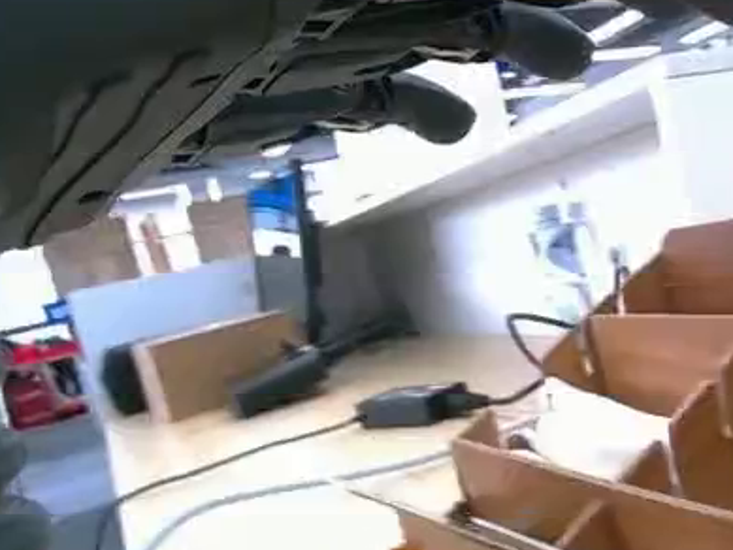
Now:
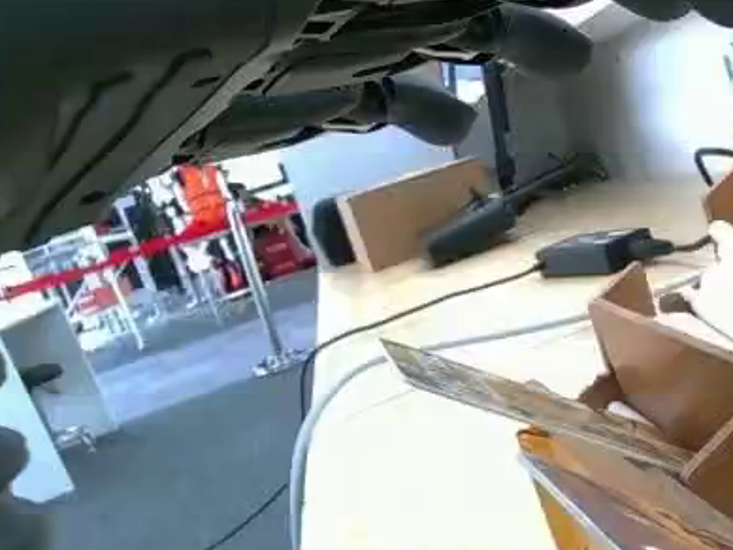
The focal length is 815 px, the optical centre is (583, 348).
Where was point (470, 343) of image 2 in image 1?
[295, 490]
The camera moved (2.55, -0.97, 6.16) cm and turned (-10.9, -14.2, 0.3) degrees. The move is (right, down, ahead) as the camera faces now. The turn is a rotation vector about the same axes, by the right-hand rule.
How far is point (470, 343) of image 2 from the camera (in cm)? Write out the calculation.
In image 1: (295, 490)
Lens distortion: small
With the camera's turn undone = (295, 490) rotated by (10.9, 14.2, -0.3) degrees = (511, 330)
Disparity in x = 511 - 470 = 41 px
Pixels from centre = 511 - 583 = -72 px
Depth = (focal length · move right - pixels from centre · move ahead) / disparity = (815 · 2.55 - (-72) · 6.16) / 41 = (2078.25 - (-443.52)) / 41 = 2521.77 / 41 = 61.5 cm
